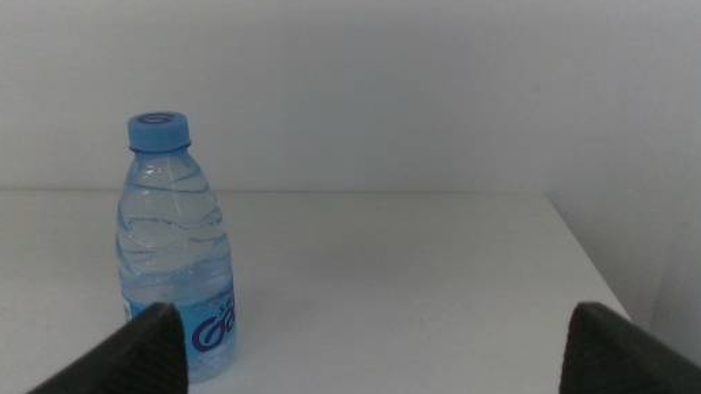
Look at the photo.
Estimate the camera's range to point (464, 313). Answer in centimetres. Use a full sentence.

Point (464, 313) lies at roughly 45.8 cm from the camera.

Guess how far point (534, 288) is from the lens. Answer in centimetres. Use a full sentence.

Relative to the camera, point (534, 288) sits at a depth of 49.0 cm.

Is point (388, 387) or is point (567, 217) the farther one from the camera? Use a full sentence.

From the camera's viewpoint, the farther of point (388, 387) and point (567, 217) is point (567, 217).

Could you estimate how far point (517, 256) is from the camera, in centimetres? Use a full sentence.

The scene depth at point (517, 256) is 53.8 cm.

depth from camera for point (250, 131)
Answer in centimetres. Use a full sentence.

From the lens, point (250, 131) is about 61.8 cm away.

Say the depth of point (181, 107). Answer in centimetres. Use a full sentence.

Along the camera's viewing axis, point (181, 107) is 60.6 cm out.

